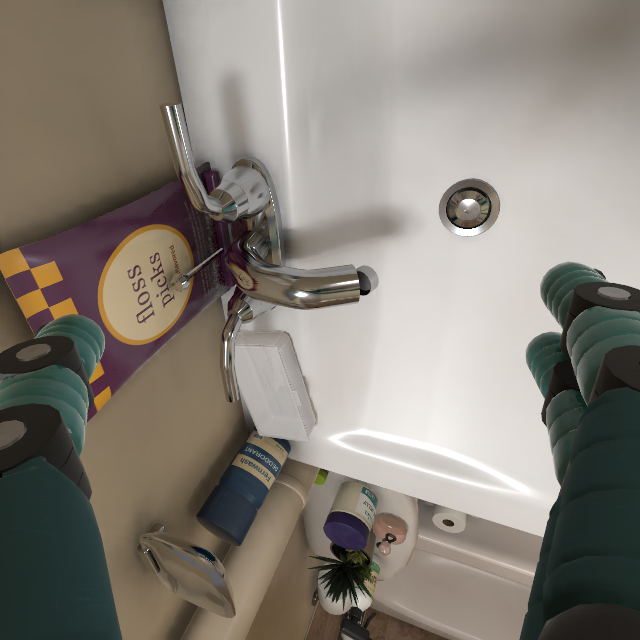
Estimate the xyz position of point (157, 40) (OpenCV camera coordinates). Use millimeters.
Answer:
(-131, -225, 335)

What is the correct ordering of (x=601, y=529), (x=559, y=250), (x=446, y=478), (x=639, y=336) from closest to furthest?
(x=601, y=529), (x=639, y=336), (x=559, y=250), (x=446, y=478)

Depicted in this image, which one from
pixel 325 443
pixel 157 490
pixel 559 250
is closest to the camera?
pixel 559 250

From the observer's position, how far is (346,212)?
42.7cm

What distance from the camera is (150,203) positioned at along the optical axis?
329mm

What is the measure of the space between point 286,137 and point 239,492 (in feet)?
1.35

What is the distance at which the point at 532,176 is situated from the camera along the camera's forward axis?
1.248 ft

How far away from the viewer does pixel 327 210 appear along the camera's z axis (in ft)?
1.35

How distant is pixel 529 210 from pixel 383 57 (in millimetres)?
194

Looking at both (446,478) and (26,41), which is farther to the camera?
(446,478)

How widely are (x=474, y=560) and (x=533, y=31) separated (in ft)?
5.36

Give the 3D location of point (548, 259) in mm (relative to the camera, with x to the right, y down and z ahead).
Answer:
(225, -60, 408)

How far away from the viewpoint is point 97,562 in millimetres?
61

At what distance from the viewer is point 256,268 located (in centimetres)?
33.8

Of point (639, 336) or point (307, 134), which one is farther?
point (307, 134)

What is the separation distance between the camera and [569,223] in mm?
383

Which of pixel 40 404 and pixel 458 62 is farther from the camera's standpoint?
pixel 458 62

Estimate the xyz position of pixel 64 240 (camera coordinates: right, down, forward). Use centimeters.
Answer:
(-16.4, -5.1, 26.7)

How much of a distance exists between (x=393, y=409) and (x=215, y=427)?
23.2 centimetres

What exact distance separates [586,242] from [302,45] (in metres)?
0.30

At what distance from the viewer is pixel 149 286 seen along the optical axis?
33.7 cm

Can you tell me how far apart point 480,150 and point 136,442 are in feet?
1.40

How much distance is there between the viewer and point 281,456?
1.894 feet
